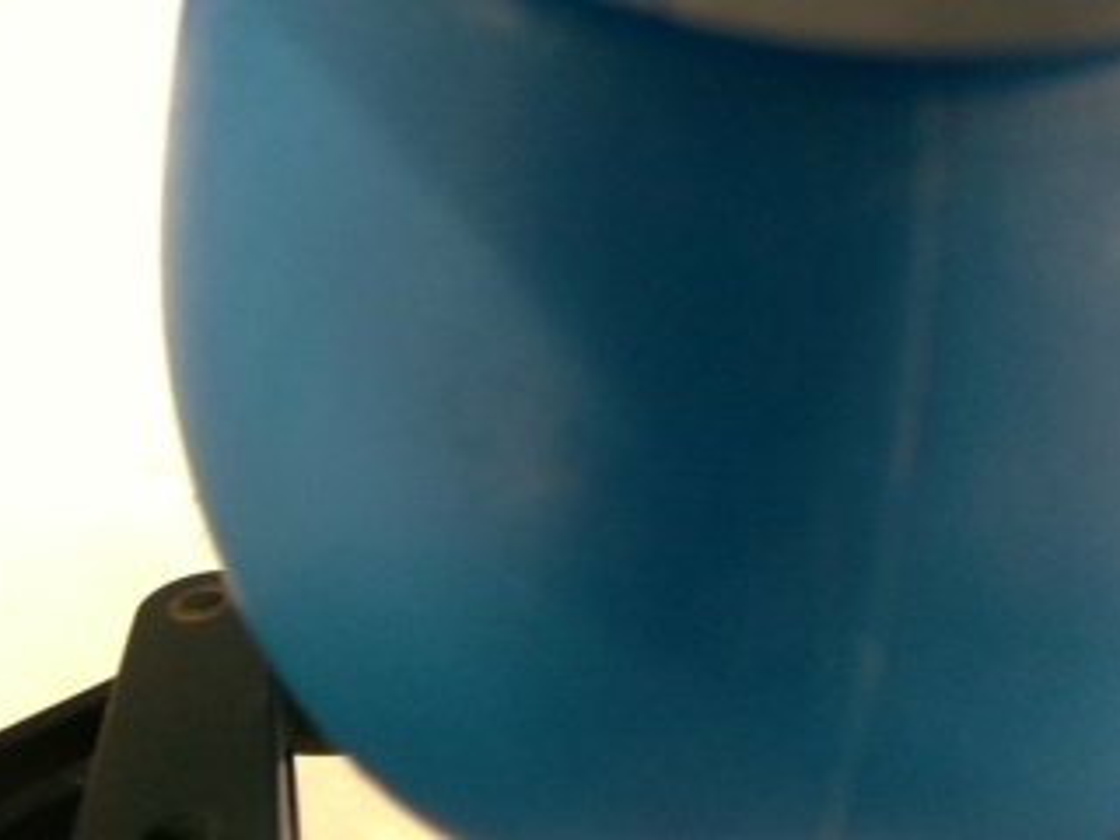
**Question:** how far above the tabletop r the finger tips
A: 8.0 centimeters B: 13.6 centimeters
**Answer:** A

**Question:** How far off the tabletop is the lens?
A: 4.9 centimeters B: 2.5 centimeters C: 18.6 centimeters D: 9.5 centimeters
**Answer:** C

